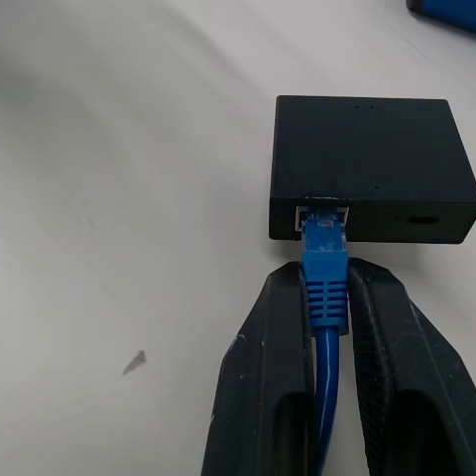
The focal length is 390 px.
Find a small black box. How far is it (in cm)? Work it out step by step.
Location: (373, 165)
Edge pixels: (272, 167), (472, 172)
Apparent size = sqrt((472 - 272)^2 + (172 - 167)^2) = 200 px
True size ≈ 5.6 cm
Depth = focal length * true size / apparent size = 390 * 5.6 / 200 = 10.9 cm
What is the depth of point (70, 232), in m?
0.13
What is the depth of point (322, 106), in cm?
12.3
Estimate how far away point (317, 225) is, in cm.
10.1
